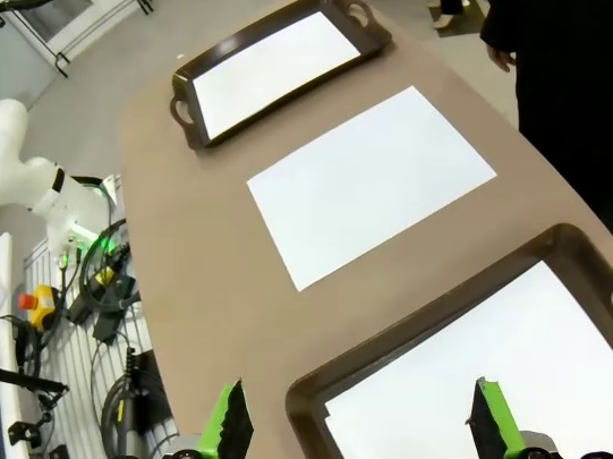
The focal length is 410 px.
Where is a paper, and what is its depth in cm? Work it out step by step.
Pixel: (394, 164)
Edges: (272, 236), (454, 129)
Span in pixels = √((454 − 272)² + (236 − 129)²) = 211 px
Real span ≈ 29.4 cm
Distance = focal length × real span ÷ span in pixels = 410 × 29.4 ÷ 211 = 57.1 cm
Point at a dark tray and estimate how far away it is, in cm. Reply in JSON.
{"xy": [563, 247], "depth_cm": 43.4}
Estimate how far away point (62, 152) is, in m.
2.44
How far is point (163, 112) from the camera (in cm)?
73.5
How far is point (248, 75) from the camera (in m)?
0.70
